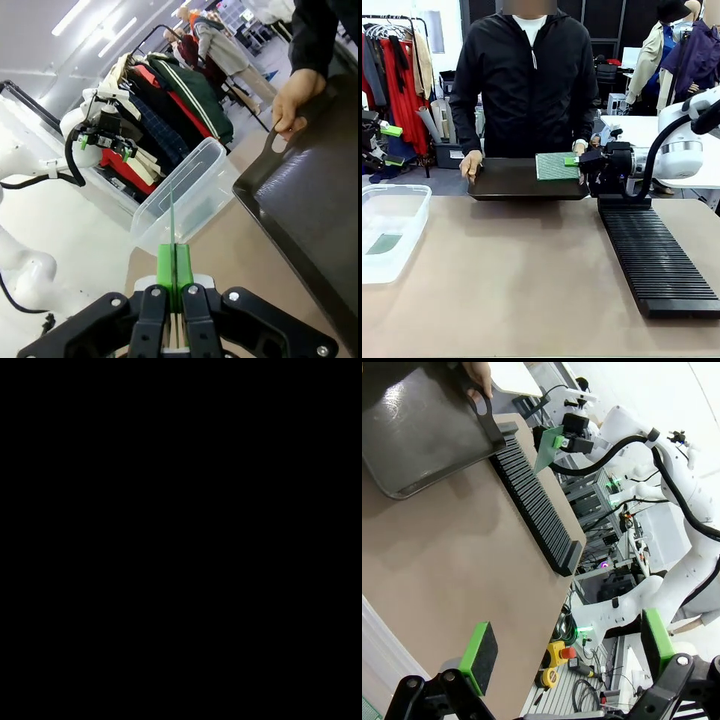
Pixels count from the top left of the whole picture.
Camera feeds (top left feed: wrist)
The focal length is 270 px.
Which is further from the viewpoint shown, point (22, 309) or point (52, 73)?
point (52, 73)

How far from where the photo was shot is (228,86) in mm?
3410

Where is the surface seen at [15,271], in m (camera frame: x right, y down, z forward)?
(-0.543, 0.307, 0.742)

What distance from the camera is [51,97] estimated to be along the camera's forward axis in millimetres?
4147

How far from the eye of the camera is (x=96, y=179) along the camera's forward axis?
86.39 inches

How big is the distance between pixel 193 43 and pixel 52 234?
103.75 inches

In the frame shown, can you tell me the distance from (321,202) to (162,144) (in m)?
1.514

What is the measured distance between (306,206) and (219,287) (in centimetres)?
21.4

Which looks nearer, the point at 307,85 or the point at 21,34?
the point at 307,85

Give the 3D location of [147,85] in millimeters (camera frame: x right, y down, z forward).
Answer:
(-202, -605, 1663)

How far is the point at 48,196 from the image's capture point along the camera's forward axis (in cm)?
177.4

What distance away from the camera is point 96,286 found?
194.0 centimetres

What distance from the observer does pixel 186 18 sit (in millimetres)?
2678

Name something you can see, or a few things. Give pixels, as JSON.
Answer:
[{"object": "PCB", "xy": [172, 216]}]

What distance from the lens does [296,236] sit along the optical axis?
315 millimetres

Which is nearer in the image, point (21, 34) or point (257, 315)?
point (257, 315)

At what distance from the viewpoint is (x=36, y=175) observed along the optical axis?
748mm

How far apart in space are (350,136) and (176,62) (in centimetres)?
156.6
